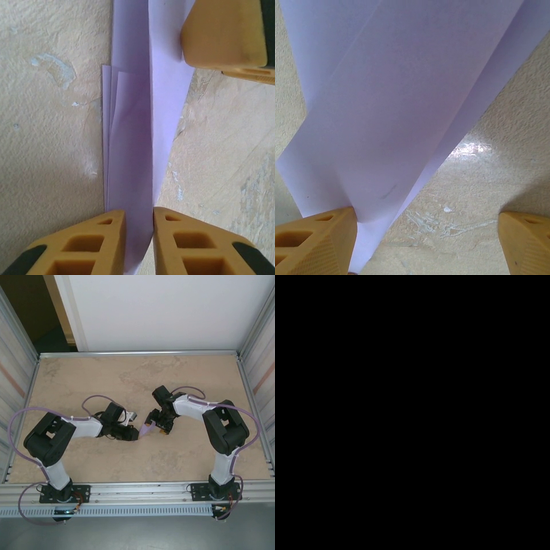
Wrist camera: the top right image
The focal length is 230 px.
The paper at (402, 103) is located 5.1 centimeters from the end effector's fingertips.
